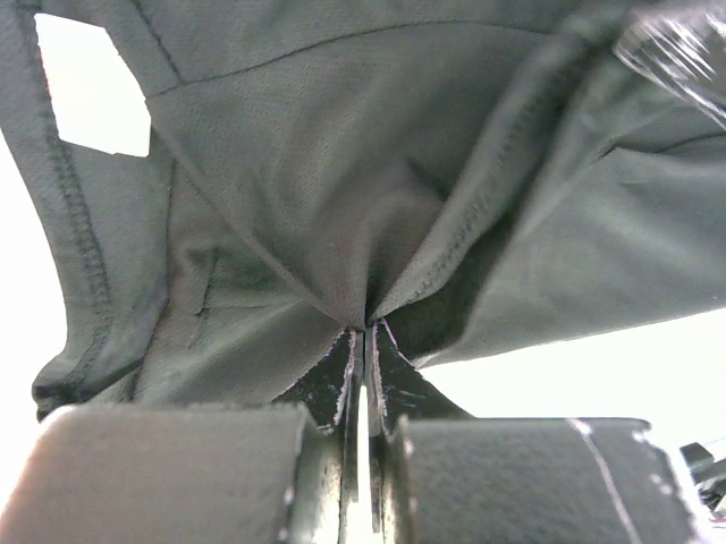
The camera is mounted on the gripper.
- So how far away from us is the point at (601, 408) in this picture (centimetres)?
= 28.6
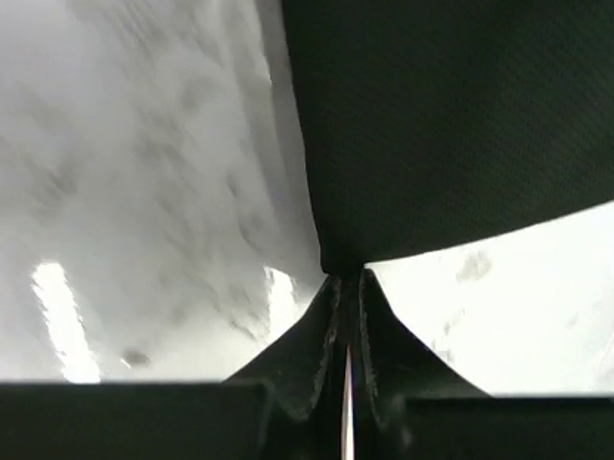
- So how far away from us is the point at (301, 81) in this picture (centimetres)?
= 11.3
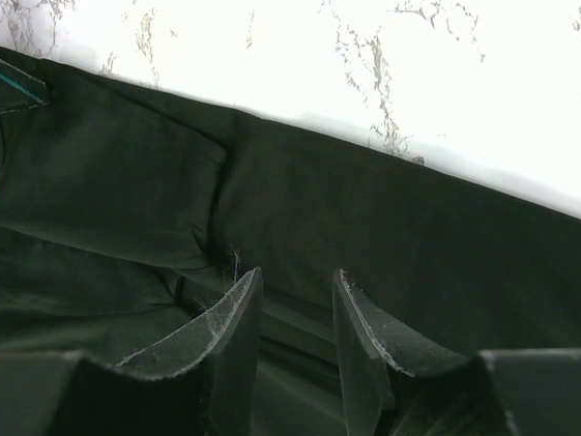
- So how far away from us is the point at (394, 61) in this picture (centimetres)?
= 21.2
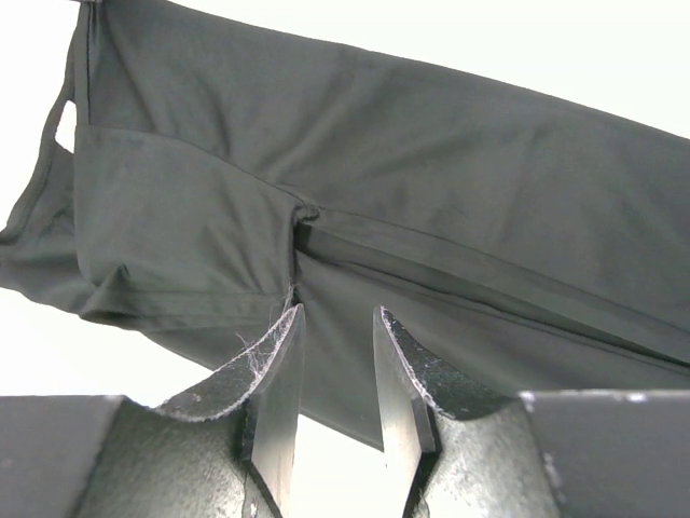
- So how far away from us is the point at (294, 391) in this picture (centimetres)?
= 12.0
